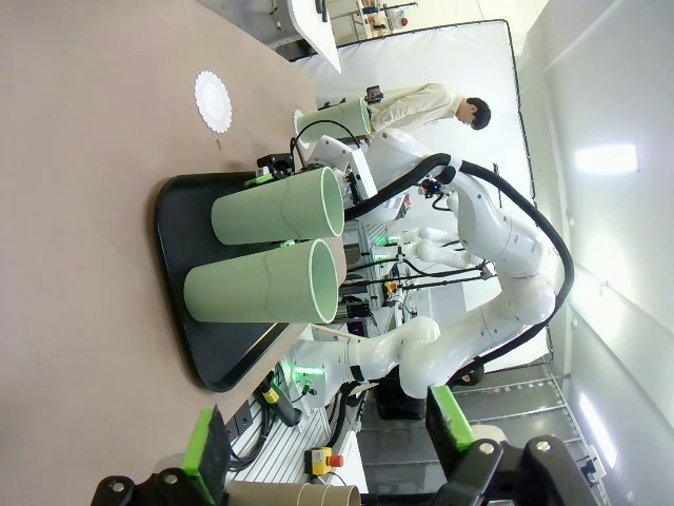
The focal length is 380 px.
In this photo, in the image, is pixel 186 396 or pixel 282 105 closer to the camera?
pixel 186 396

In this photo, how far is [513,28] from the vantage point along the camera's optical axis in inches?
138.10

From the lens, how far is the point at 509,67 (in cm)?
290.3

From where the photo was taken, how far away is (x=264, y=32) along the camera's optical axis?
270.3cm

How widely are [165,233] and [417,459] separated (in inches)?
144.32

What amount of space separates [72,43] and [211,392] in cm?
40.6

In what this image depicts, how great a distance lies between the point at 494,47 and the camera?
2856mm

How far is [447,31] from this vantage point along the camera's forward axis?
9.389ft

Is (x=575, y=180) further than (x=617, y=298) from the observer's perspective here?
Yes

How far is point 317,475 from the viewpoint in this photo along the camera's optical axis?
3.173 feet

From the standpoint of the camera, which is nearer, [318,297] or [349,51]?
[318,297]

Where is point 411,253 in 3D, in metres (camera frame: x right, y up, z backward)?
(0.516, 0.050, -2.403)

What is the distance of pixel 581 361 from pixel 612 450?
109.6 centimetres

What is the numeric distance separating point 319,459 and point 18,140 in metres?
1.026

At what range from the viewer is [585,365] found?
331.9 cm

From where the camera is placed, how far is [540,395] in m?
3.632

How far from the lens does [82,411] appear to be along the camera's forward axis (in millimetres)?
246

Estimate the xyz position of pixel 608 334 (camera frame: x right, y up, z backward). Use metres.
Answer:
(2.606, -0.688, -2.881)

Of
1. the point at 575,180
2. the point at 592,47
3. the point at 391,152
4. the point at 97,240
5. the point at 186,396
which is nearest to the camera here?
the point at 97,240

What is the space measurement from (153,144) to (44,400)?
10.94 inches

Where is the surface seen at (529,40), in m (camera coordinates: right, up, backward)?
(2.332, 2.587, -3.535)

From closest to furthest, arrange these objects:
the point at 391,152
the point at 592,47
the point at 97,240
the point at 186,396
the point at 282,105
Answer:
the point at 97,240, the point at 186,396, the point at 391,152, the point at 282,105, the point at 592,47

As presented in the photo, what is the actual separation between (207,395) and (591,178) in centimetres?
386.9
